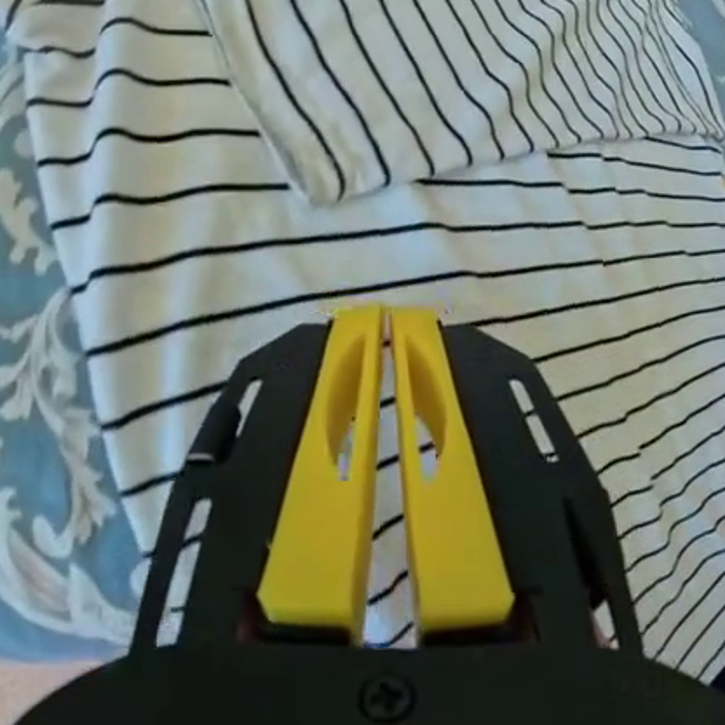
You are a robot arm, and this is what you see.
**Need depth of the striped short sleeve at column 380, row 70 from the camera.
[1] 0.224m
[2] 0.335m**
1

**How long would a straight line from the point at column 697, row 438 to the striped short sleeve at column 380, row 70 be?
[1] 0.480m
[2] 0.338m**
2

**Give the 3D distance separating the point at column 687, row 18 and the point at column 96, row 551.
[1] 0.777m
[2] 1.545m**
1

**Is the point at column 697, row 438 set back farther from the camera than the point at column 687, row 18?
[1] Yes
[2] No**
2

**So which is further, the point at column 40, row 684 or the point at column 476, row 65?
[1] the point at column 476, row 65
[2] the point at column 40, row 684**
1

